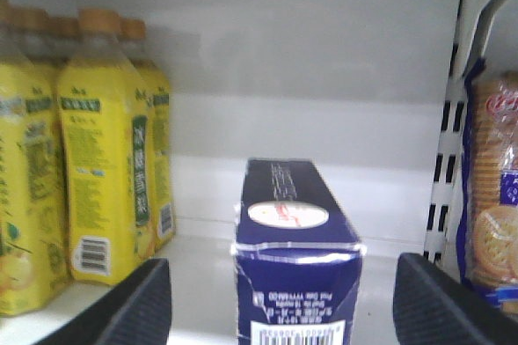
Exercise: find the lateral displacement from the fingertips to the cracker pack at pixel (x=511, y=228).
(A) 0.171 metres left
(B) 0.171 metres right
(B)
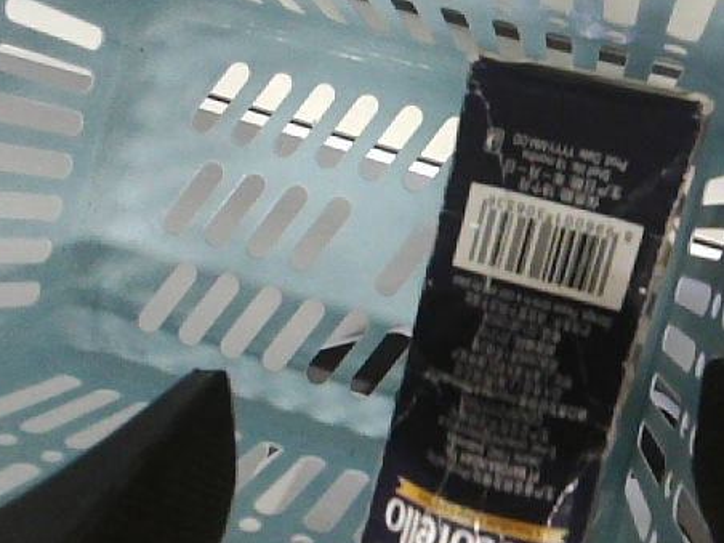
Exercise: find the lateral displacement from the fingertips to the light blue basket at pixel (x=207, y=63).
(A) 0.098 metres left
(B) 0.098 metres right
(A)
